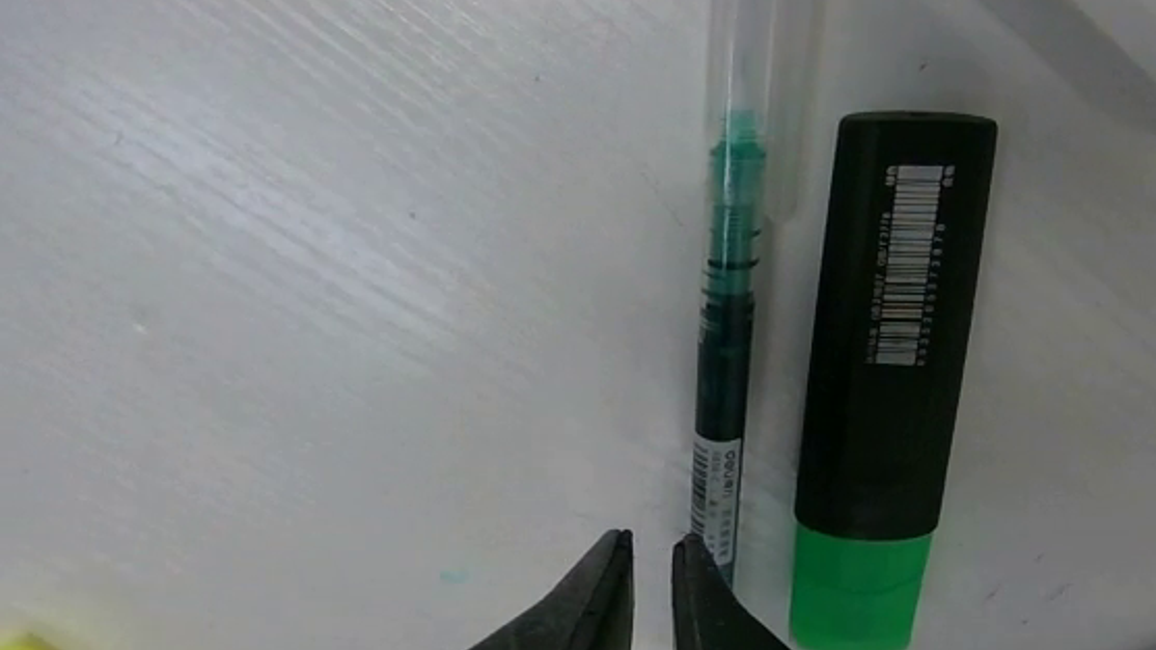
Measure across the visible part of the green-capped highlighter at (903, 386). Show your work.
Real span ≈ 2.6 cm
Opposite edges: (810, 374), (960, 394)
Span in the image = √((960 − 810)² + (394 − 374)²) = 151 px
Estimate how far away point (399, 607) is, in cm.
18.9
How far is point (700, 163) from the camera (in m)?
0.134
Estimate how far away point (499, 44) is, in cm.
12.6
